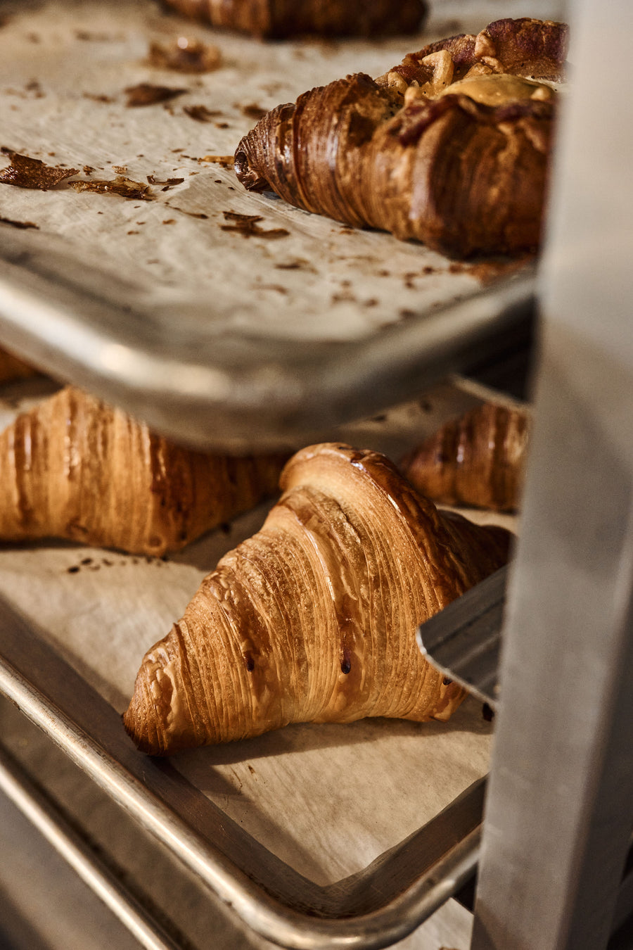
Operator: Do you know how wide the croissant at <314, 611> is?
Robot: 3.2 in
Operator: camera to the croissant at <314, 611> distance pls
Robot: 16.9 in
